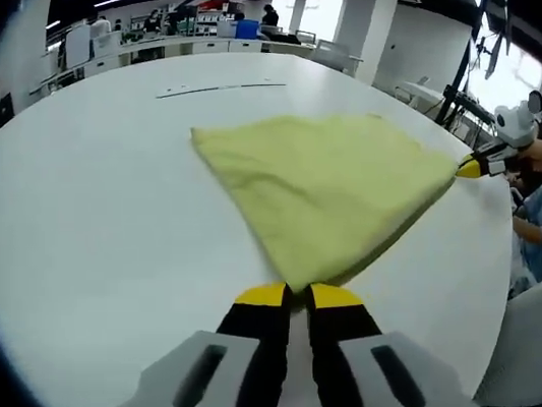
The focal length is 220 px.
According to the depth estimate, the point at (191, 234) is 5.5in from the camera.
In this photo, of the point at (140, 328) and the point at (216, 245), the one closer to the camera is the point at (140, 328).
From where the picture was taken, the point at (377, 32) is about 112.4in away.
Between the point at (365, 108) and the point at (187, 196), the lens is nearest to the point at (187, 196).
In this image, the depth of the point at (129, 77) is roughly 17.4in.
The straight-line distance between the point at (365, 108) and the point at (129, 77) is 25.5in.
